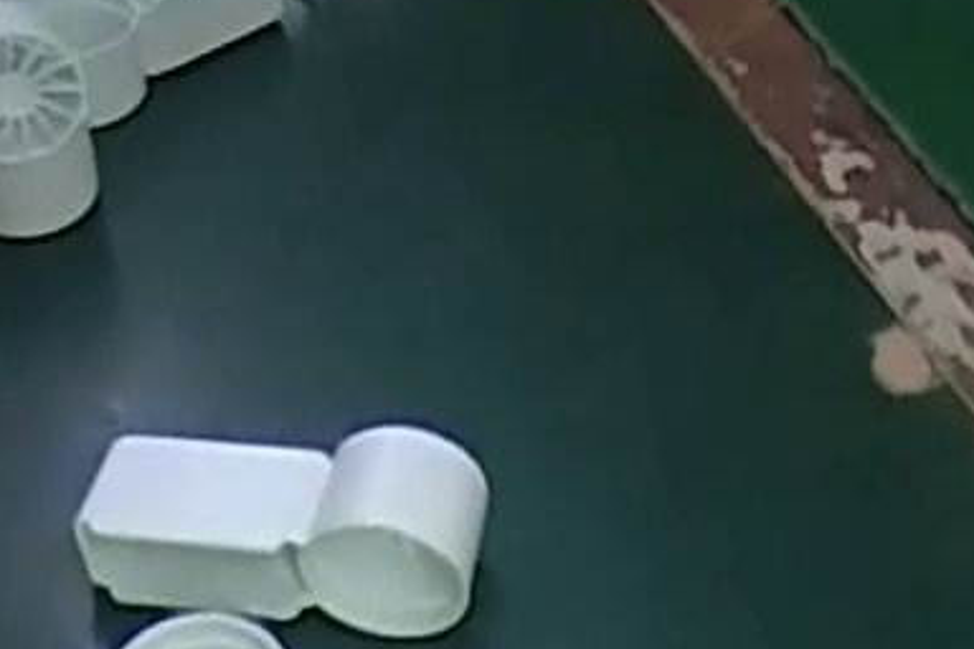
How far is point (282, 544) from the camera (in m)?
0.402
